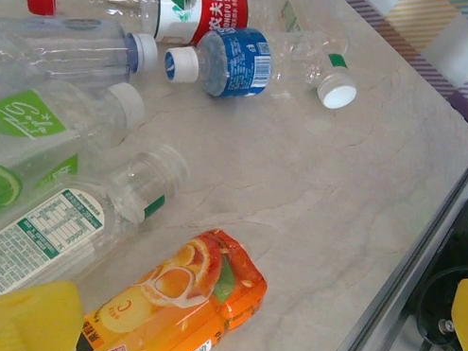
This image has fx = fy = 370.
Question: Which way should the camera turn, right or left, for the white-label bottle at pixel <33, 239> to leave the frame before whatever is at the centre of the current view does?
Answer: right

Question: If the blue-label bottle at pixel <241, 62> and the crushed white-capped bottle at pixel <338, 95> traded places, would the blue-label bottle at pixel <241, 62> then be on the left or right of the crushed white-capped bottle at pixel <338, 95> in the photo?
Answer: right

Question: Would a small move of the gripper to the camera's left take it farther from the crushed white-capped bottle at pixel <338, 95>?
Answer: yes

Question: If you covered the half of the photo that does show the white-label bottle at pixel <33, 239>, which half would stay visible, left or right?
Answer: right

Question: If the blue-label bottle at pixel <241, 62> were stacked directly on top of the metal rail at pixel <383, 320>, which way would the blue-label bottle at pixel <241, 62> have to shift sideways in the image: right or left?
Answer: right

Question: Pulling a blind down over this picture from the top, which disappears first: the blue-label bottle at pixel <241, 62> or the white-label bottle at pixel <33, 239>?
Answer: the blue-label bottle

